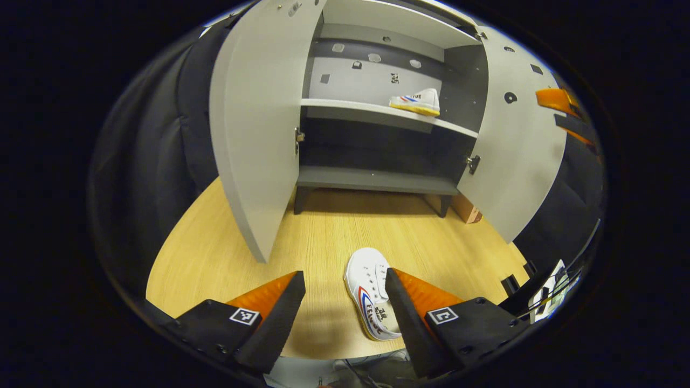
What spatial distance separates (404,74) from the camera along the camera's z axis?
0.42 meters

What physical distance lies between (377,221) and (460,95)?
1.737ft

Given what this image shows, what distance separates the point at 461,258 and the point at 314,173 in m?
0.51

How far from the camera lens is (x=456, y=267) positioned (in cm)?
35.9

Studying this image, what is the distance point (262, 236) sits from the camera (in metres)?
0.19

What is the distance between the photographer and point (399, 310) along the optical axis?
8.9 centimetres

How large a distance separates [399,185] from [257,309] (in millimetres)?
437

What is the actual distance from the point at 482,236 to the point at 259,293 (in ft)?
2.28

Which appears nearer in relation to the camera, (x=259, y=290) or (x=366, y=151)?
(x=259, y=290)

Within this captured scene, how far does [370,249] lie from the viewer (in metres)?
0.36

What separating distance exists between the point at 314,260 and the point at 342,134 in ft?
1.70

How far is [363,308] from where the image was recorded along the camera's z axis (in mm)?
234

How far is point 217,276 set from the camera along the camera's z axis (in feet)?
0.84

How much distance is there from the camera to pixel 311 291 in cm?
28.9

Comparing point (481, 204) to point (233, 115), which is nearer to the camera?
point (233, 115)

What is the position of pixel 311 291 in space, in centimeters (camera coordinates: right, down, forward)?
(-6.4, 21.4, 29.0)

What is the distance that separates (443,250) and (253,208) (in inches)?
19.11

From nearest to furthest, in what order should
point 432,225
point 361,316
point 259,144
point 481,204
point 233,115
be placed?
point 233,115, point 259,144, point 361,316, point 481,204, point 432,225

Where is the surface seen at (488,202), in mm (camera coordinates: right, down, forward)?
(374, 19, 331)

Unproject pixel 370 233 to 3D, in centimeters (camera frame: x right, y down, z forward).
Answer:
(7.1, 11.5, 45.8)

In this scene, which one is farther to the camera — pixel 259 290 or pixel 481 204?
pixel 481 204

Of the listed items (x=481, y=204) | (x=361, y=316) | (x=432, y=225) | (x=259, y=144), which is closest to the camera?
(x=259, y=144)

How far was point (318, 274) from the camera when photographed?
0.33m
